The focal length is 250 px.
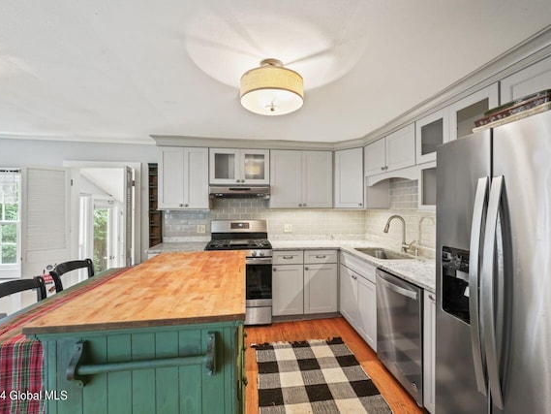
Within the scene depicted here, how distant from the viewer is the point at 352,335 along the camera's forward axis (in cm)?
277

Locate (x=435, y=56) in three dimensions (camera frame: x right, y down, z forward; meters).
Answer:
(0.98, -0.92, 1.50)

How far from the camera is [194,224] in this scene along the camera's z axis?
12.0 feet

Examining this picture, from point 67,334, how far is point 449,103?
8.77 feet

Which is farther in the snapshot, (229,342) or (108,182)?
(108,182)

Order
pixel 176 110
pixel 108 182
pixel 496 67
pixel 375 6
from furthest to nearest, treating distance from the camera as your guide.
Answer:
pixel 108 182, pixel 176 110, pixel 496 67, pixel 375 6

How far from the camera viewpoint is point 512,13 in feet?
3.77

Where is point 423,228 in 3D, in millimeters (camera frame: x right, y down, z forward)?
(1580, 228, 2603)

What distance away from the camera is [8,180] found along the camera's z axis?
10.7ft

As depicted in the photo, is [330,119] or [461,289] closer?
[461,289]

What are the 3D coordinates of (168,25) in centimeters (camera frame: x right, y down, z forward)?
(-54, -92, 127)

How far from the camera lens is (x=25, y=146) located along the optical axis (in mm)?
3398

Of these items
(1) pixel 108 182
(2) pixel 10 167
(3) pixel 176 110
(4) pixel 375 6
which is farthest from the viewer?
(1) pixel 108 182

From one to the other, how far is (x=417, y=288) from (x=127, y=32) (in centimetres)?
237

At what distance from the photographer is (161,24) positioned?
1.26 metres

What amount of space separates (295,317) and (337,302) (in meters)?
0.57

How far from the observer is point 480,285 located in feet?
3.35

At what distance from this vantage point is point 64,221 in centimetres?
331

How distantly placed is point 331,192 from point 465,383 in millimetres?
2621

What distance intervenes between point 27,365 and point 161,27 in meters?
1.60

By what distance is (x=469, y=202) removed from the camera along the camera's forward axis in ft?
3.90

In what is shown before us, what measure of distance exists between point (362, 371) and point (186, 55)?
2784 millimetres

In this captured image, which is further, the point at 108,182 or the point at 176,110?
the point at 108,182
